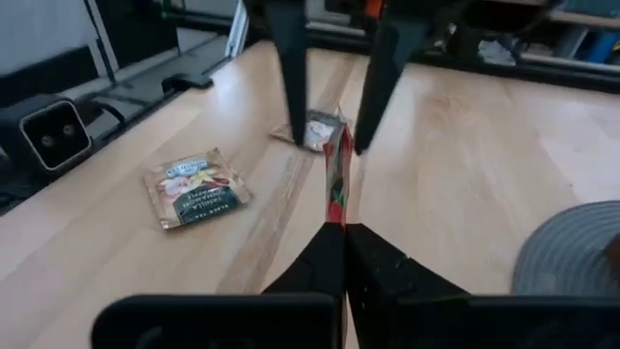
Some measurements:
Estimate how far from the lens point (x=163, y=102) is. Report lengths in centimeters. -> roughly 35.8 centimeters
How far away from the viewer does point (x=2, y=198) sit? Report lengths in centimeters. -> roughly 22.2 centimeters
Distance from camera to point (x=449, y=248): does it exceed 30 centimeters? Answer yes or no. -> no
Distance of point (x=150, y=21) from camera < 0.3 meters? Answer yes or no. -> no
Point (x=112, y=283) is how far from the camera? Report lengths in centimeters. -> roughly 17.7 centimeters
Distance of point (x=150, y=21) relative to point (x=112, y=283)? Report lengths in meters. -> roughly 0.597 meters
